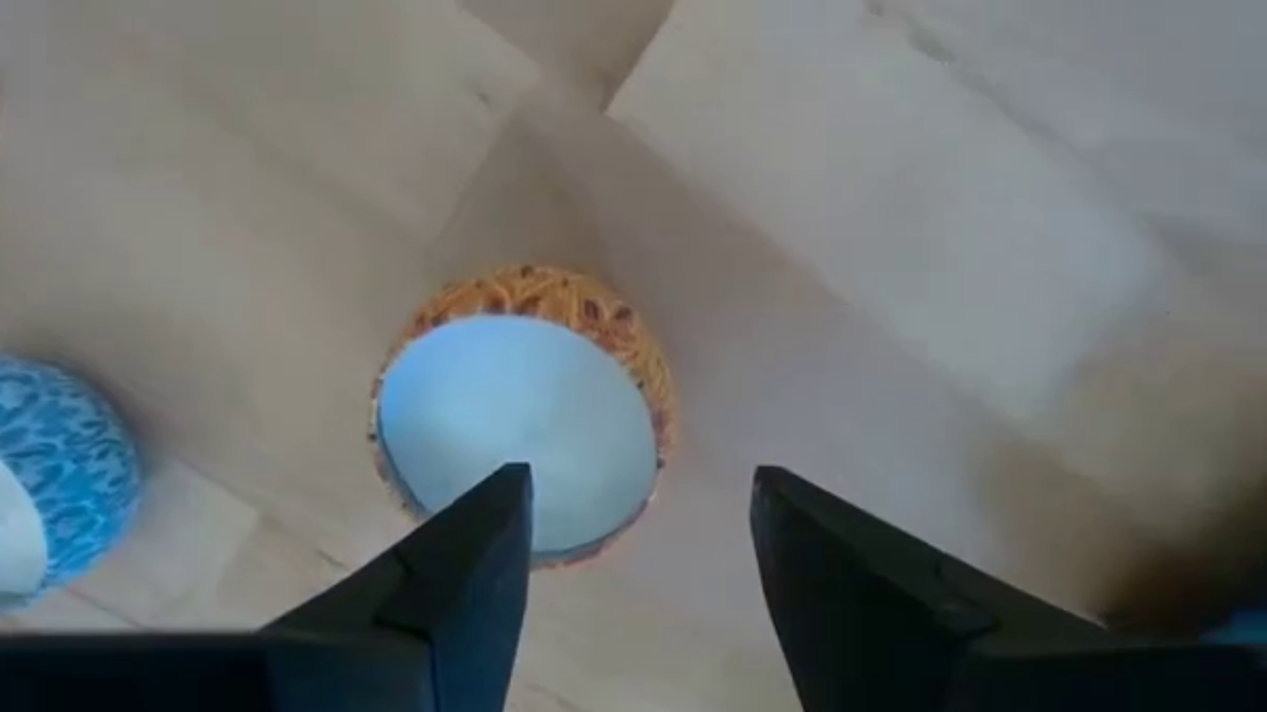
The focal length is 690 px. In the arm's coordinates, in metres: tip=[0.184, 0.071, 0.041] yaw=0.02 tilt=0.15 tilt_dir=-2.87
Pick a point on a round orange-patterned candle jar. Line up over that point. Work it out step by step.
Round orange-patterned candle jar: pixel (526, 374)
Where the gripper would land: (659, 431)
Offset right in the picture ~ -0.025 m
Offset up in the picture ~ 0.010 m
Picture right, in the arm's axes = (cos(yaw), sin(yaw)) = (cos(0.02), sin(0.02)) = (1.000, 0.020)
Picture up, in the arm's axes = (-sin(yaw), cos(yaw)) = (-0.020, 1.000)
Move = offset right * picture right + offset up * picture up = -0.025 * (1.000, 0.020) + 0.010 * (-0.020, 1.000) = (-0.025, 0.009) m
Target = tip + move = (0.184, 0.071) + (-0.025, 0.009) = (0.159, 0.080) m
Distance to move = sqrt((-0.025)**2 + 0.009**2) = 0.027 m
Lined up already (within 0.02 m)? 0.027 >= 0.02, so no
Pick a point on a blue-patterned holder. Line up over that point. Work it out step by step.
Blue-patterned holder: pixel (11, 401)
Where the gripper would land: (659, 431)
Offset right in the picture ~ -0.148 m
Offset up in the picture ~ -0.007 m, ignoring height (the point only appears above the landing spot because of the viewpoint)
Picture right, in the arm's axes = (cos(yaw), sin(yaw)) = (cos(0.02), sin(0.02)) = (1.000, 0.020)
Picture up, in the arm's axes = (-sin(yaw), cos(yaw)) = (-0.020, 1.000)
Move = offset right * picture right + offset up * picture up = -0.148 * (1.000, 0.020) + (-0.007) * (-0.020, 1.000) = (-0.148, -0.010) m
Target = tip + move = (0.184, 0.071) + (-0.148, -0.010) = (0.036, 0.061) m
Distance to move = sqrt((-0.148)**2 + (-0.010)**2) = 0.148 m
Lined up already (within 0.02 m)? 0.148 >= 0.02, so no
